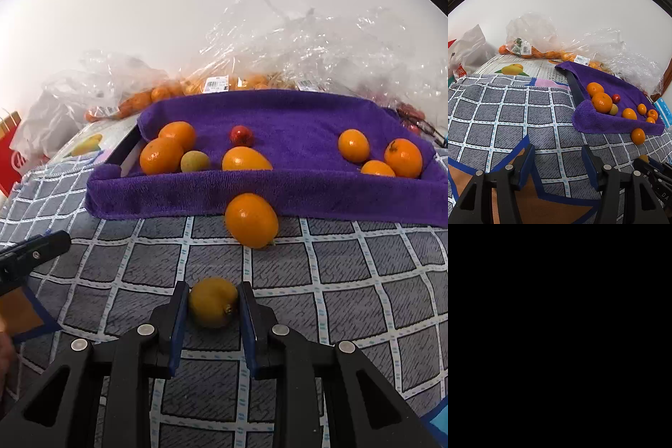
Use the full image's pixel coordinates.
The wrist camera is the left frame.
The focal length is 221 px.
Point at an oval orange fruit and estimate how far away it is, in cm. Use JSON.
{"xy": [246, 160], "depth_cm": 15.6}
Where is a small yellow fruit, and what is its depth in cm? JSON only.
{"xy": [213, 302], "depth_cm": 10.2}
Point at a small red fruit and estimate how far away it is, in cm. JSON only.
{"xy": [242, 135], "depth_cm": 20.0}
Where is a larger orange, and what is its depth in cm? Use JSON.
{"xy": [252, 219], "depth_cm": 12.9}
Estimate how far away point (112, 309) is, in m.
0.12
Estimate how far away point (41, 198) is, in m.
0.24
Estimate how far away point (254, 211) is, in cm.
12.9
